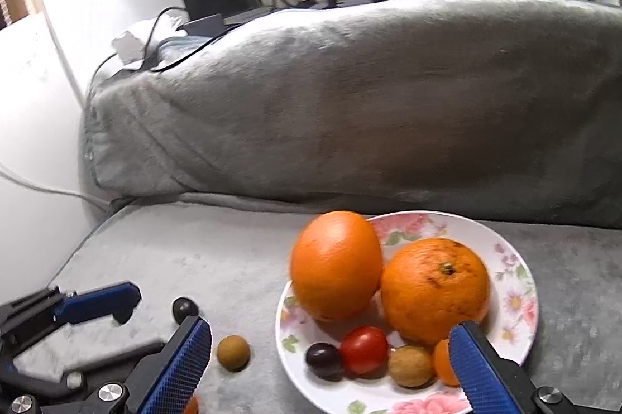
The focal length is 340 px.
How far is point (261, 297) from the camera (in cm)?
30.1
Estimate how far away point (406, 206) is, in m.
0.327
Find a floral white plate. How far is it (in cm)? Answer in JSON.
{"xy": [521, 264], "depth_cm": 21.6}
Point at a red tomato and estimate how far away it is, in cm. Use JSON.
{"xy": [364, 350], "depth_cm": 20.7}
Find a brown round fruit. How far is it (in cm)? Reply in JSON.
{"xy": [233, 353], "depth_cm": 24.2}
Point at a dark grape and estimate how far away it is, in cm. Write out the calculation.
Pixel: (324, 361)
Endpoints: (305, 360), (342, 360)
Apparent size = 342 − 305 = 37 px
Real size ≈ 2.3 cm
Depth = focal length × real size / apparent size = 340 × 2.3 / 37 = 21.1 cm
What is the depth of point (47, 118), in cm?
39.4
